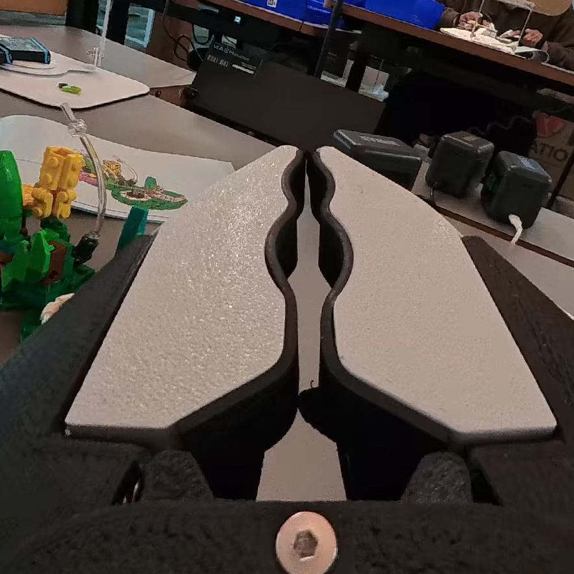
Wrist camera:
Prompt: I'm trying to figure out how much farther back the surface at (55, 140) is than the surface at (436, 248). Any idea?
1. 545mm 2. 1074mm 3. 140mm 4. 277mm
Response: 4. 277mm

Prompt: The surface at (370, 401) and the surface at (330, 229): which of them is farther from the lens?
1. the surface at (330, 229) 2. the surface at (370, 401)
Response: 1. the surface at (330, 229)

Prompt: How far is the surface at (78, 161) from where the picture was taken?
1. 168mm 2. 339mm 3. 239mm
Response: 3. 239mm

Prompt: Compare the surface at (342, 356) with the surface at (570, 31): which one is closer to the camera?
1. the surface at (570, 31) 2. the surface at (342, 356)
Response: 2. the surface at (342, 356)

